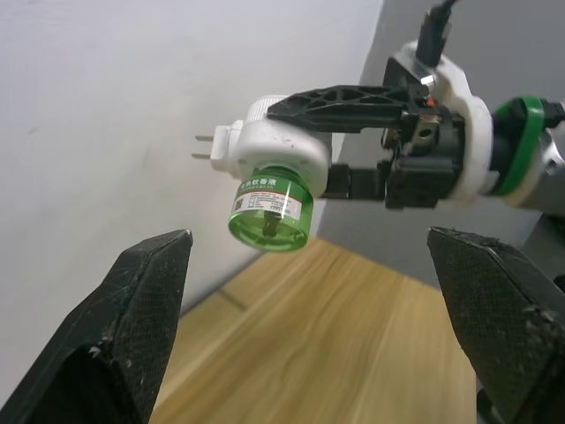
width of the green liquid bottle in scene	0.037 m
camera depth of the green liquid bottle	0.155 m
